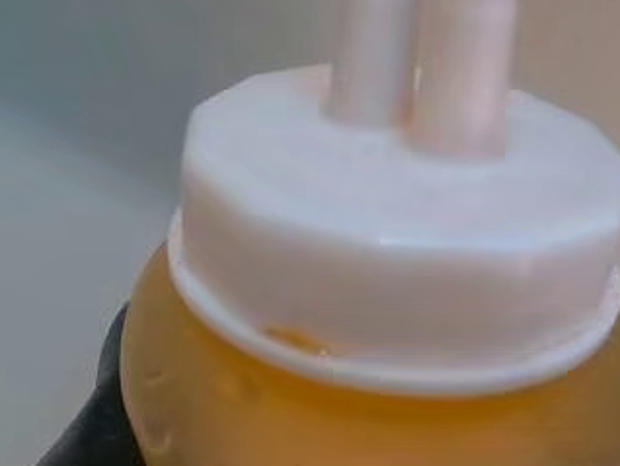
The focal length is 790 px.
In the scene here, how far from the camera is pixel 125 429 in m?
0.060

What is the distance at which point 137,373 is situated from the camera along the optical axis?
0.199 ft

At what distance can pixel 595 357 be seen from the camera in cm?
6.2

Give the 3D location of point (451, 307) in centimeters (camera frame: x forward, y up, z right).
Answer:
(5.5, -0.5, 1.0)

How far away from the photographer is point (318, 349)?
5.8 cm

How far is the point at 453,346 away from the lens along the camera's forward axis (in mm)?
57

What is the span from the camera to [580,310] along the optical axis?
6.0cm

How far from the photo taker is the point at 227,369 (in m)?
0.059

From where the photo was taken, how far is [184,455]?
0.058m

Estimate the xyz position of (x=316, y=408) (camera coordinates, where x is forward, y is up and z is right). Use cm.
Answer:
(5.7, -1.3, 0.0)

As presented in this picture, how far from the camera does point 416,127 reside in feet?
0.202

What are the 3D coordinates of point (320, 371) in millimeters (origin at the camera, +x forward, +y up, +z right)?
(58, -10, 1)
